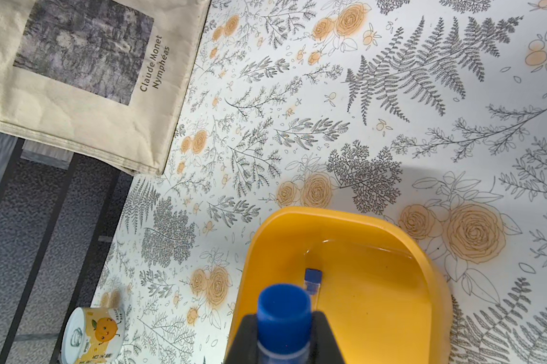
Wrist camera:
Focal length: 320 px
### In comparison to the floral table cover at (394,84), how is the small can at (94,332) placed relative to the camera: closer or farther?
farther

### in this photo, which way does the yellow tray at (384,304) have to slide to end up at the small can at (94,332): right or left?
left

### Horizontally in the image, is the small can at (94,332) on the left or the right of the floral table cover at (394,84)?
left

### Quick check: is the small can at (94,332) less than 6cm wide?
no

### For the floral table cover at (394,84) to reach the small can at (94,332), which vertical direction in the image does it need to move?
down

